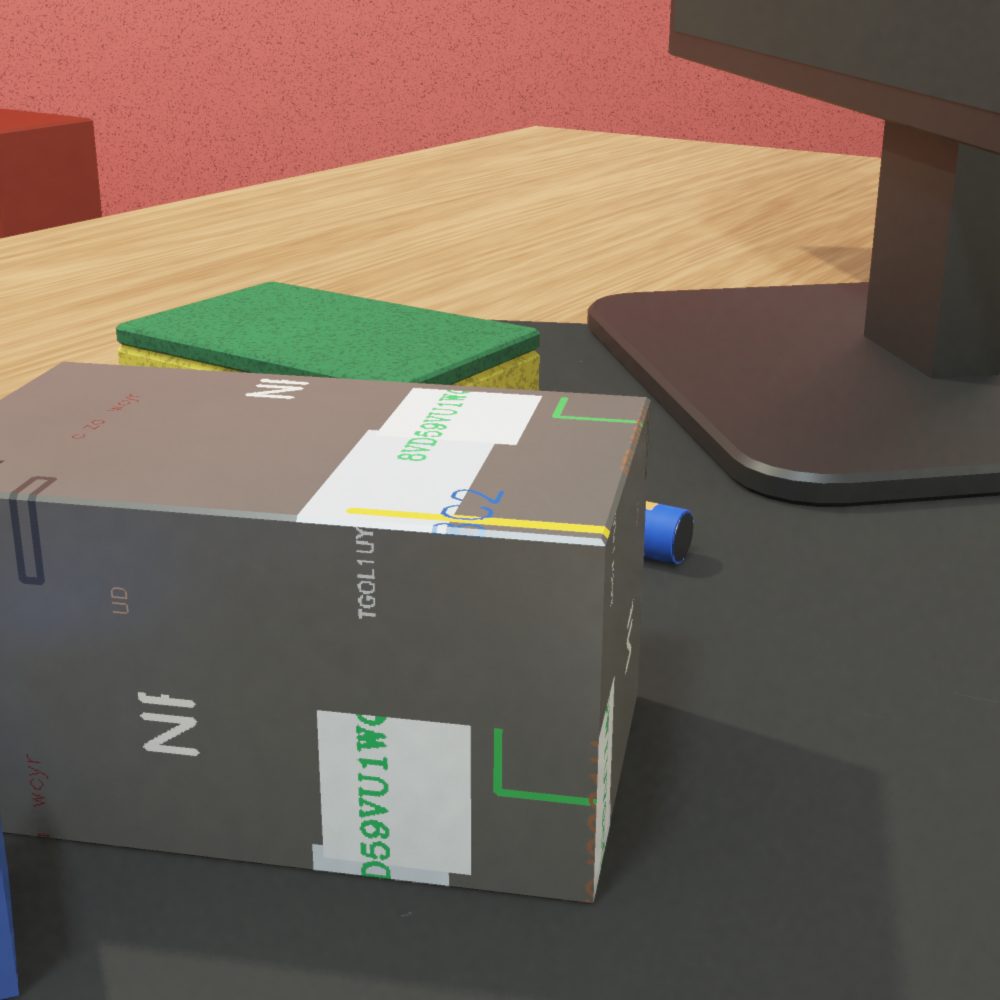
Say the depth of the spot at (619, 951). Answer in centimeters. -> Roughly 24.1cm.
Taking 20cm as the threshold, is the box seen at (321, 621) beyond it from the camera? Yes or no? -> yes
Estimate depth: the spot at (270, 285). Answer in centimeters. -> I'd say 50.1cm.
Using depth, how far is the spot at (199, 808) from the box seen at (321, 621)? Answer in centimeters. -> Best guess: 4.5cm.
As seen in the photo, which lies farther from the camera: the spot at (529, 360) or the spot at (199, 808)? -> Farther: the spot at (529, 360)
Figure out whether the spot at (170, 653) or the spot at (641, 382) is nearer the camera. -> The spot at (170, 653) is the nearer one.
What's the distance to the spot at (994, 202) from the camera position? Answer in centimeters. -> 48.4cm from the camera.
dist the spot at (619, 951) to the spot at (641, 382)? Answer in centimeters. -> They're about 30.6cm apart.
